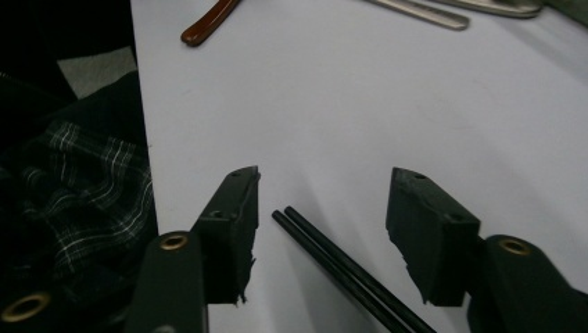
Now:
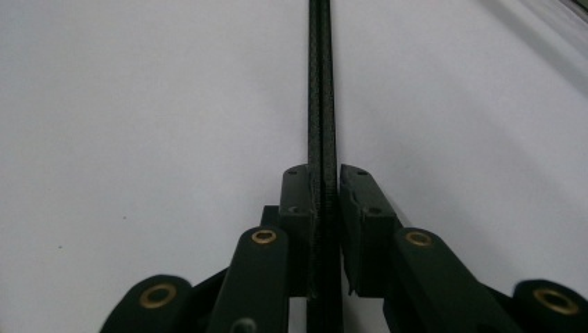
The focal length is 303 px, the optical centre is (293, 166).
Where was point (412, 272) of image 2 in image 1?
on the gripper
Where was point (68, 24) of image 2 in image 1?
[286, 171]
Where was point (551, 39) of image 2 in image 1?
out of view
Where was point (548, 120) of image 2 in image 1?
out of view
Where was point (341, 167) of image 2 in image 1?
on the gripper
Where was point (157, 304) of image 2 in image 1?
on the gripper
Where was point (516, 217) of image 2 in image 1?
out of view
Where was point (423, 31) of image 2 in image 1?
out of view
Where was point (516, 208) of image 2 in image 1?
out of view
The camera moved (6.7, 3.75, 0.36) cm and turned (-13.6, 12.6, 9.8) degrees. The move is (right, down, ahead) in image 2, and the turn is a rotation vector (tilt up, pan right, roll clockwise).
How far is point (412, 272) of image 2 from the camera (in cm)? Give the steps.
In image 1: it moves with the camera, so can't triangulate
Estimated depth ≈ 5.8 cm
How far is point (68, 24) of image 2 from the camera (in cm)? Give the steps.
In image 1: (286, 171)
Lens distortion: small
With the camera's turn undone = (286, 171) rotated by (13.6, -12.6, -9.8) degrees = (211, 104)
Parallax in x = 211 - 68 = 143 px
Pixels from centre = 211 - 293 = -82 px
Depth = (focal length * move right - pixels from centre * move ahead) / parallax = (303 * 6.7 - (-82) * 0.36) / 143 = (2030.1 - (-29.52)) / 143 = 2059.62 / 143 = 14.4 cm
